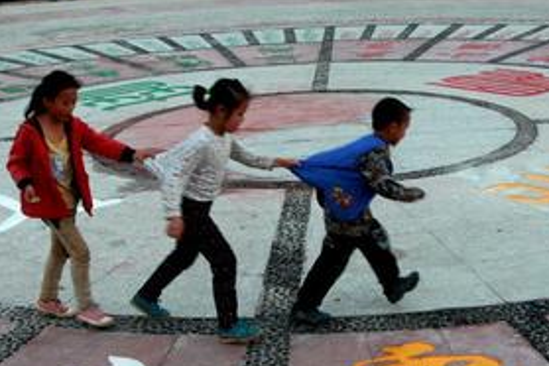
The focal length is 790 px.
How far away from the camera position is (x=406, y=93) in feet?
38.5

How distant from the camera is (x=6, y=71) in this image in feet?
54.4

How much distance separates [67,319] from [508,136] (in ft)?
19.1

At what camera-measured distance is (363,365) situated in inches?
176

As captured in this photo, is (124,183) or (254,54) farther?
(254,54)

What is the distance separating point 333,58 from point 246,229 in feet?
30.9

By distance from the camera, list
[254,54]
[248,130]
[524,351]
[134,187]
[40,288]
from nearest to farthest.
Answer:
1. [524,351]
2. [40,288]
3. [134,187]
4. [248,130]
5. [254,54]

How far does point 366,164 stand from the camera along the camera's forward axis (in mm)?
4478

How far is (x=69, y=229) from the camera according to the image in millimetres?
5006

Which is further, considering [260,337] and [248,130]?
[248,130]

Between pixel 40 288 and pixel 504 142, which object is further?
pixel 504 142

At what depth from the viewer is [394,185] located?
4.40m

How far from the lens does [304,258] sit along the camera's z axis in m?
6.12

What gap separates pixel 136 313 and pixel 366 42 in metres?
13.3

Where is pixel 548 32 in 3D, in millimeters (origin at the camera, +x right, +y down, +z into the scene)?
(6113, -3326, 17987)

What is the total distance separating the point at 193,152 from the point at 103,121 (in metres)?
6.87

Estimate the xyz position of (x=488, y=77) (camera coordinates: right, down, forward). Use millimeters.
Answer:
(3436, -1663, 12843)

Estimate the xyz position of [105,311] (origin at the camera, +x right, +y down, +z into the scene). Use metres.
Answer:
(-1.14, 0.87, 5.36)

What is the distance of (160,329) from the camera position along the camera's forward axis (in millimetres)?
5066

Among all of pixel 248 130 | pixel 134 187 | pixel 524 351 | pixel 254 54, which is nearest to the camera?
pixel 524 351

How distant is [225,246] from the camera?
15.5 feet

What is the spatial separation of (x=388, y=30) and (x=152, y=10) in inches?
413

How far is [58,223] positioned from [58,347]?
77cm
